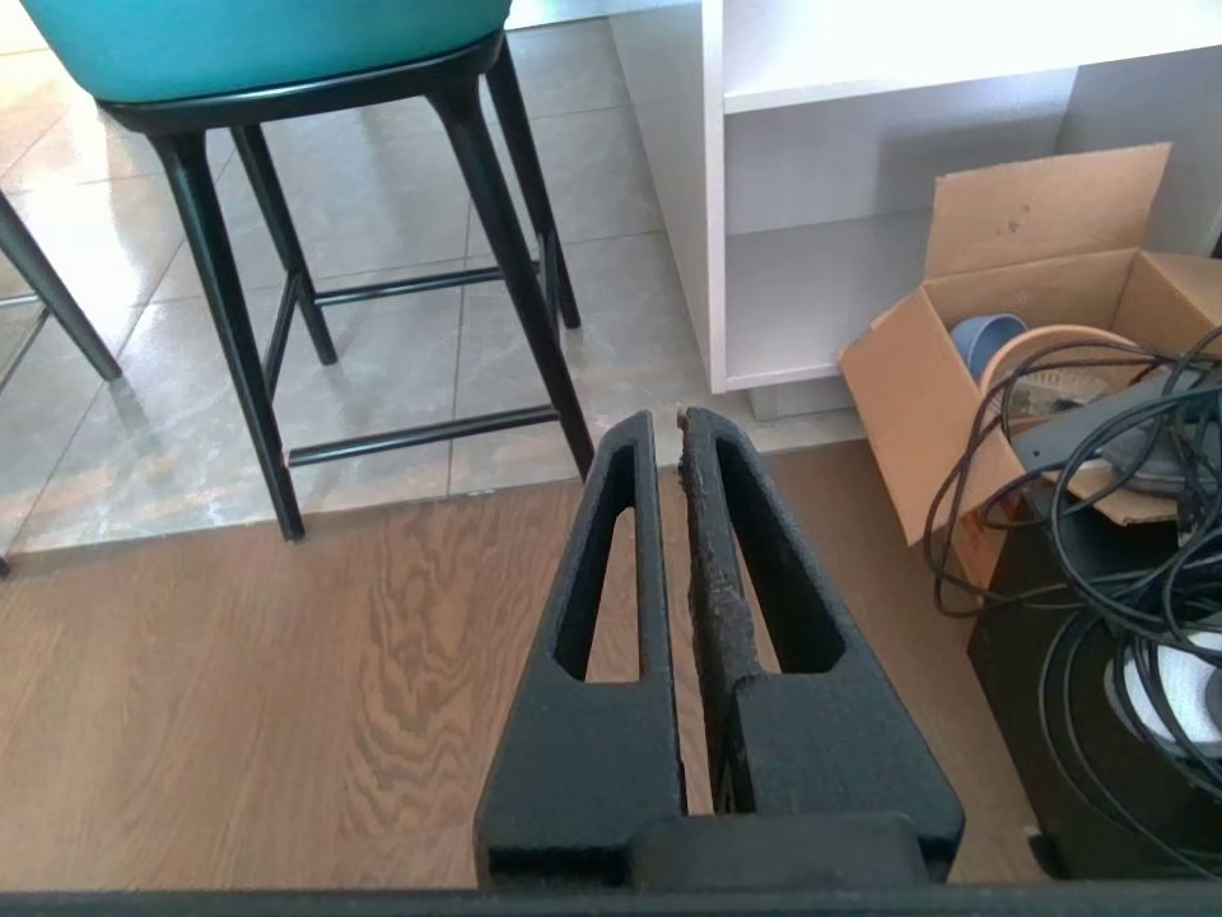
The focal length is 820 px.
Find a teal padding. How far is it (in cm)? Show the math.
Pixel: (141, 49)
Endpoints: (55, 51), (443, 51)
Size in the image = 443 - 55 = 388 px
Physical size: about 30.5 cm
Depth = focal length * physical size / size in the image = 820 * 30.5 / 388 = 64.5 cm
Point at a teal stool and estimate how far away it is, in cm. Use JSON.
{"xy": [192, 68], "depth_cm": 64.1}
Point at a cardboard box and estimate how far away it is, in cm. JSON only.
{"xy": [1036, 256], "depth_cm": 90.0}
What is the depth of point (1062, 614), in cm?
62.9
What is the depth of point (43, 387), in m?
1.358
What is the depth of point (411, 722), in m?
0.856
